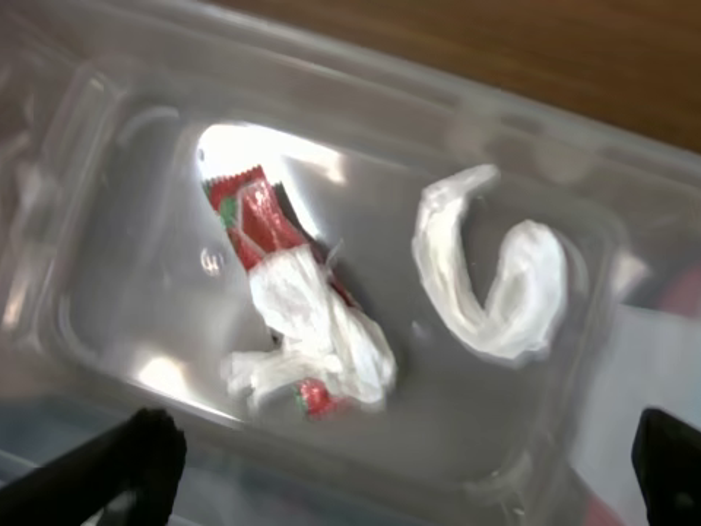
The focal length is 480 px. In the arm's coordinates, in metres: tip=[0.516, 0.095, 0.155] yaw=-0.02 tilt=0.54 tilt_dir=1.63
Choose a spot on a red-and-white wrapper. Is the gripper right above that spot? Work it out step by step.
Red-and-white wrapper: at (250, 219)
Going straight down, the gripper lands at: (420, 351)
Offset right in the picture ≈ -0.085 m
Offset up in the picture ≈ 0.067 m
Picture right, in the arm's axes = (cos(yaw), sin(yaw)) = (cos(-0.02), sin(-0.02)) = (1.000, -0.020)
Picture up, in the arm's axes = (-sin(yaw), cos(yaw)) = (0.020, 1.000)
Move = offset right × picture right + offset up × picture up = -0.085 × (1.000, -0.020) + 0.067 × (0.020, 1.000) = (-0.084, 0.069) m
Target = tip + move = (0.516, 0.095) + (-0.084, 0.069) = (0.432, 0.164) m
Length of the move = √((-0.084)² + 0.069²) = 0.109 m
Lined up (within 0.02 m)? 0.109 ≥ 0.02, so no
